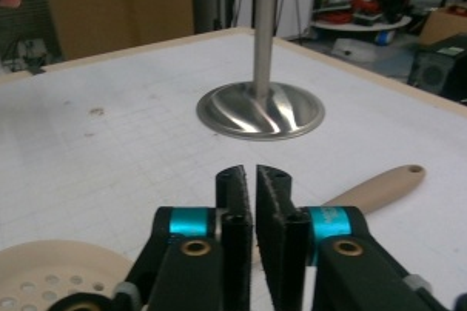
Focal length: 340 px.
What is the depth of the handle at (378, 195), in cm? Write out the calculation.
Physical span ≈ 2.2 cm
Endpoints: (370, 179), (383, 205)
Span in the image = √((383 - 370)² + (205 - 179)²) = 29 px
Distance from the camera = focal length × physical span / span in the image = 340 × 2.2 / 29 = 25.8 cm
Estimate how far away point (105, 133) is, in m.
0.362
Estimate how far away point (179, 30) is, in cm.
192.9
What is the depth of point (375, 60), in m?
2.419
